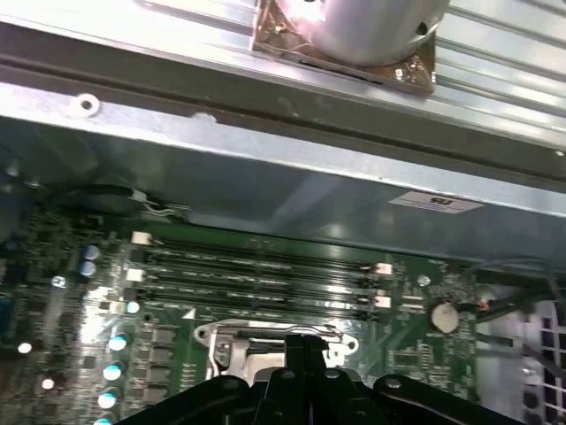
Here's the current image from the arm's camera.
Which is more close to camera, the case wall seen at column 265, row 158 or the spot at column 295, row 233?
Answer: case wall seen at column 265, row 158
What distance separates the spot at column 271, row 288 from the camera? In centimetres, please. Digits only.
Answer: 21.9
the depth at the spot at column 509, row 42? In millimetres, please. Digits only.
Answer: 338
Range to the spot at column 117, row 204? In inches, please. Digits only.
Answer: 7.2
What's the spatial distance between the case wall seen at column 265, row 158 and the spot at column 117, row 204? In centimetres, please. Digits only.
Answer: 13.5
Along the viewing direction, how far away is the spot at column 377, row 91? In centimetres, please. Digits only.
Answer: 29.5
